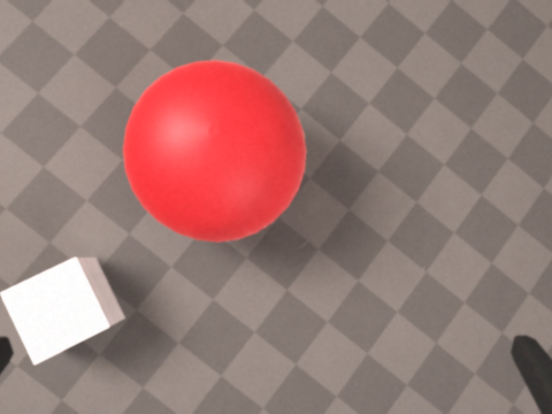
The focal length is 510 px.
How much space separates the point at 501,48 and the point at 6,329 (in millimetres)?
285

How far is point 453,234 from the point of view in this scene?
0.852ft

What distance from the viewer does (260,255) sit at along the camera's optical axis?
250 mm

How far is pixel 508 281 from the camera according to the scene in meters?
0.260

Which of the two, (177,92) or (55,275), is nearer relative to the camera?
(177,92)

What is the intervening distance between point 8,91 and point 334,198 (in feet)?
0.537

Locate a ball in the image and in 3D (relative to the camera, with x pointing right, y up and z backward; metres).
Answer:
(214, 151), at (-0.021, 0.019, -0.179)

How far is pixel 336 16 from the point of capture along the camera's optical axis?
0.266 metres

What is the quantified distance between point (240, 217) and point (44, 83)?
129 millimetres

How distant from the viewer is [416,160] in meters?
0.262

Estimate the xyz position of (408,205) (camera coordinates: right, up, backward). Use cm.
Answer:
(6.8, 0.1, -25.9)

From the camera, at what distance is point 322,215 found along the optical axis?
10.03 inches

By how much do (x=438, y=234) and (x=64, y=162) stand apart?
18.7cm

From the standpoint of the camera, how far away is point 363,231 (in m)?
0.256

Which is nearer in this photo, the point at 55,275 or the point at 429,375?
the point at 55,275

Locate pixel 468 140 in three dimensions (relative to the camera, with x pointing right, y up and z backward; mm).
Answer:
(102, 35, -265)

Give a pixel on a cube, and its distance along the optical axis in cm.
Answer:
(62, 307), 21.0 cm

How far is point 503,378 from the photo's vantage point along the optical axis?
0.254 metres
